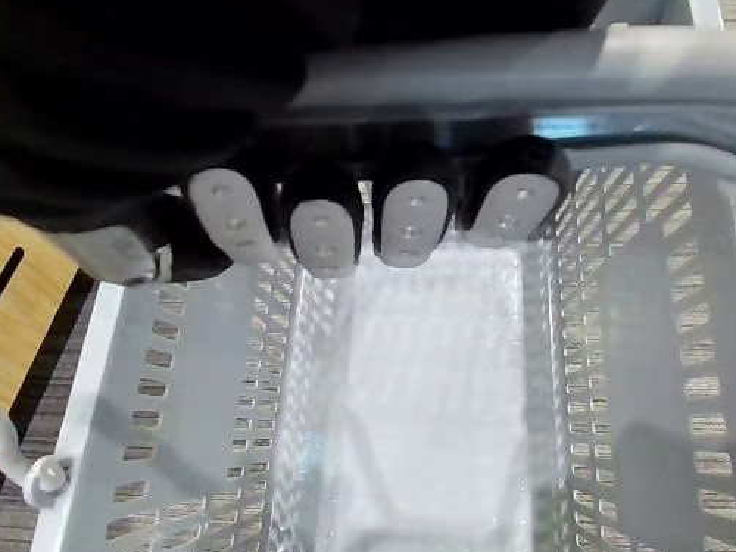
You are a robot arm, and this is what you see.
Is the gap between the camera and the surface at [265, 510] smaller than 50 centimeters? yes
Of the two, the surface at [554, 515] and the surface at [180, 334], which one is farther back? The surface at [554, 515] is the farther one.
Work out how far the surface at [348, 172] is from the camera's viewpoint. Estimated at 8.1 centimeters.
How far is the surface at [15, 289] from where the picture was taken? 68.0 centimeters, roughly.
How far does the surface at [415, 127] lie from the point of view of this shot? That's 7.3 centimeters.
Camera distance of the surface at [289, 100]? I'd estimate 6.8 centimeters.
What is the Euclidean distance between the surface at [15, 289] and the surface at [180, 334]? That's roughly 66.8 centimeters.
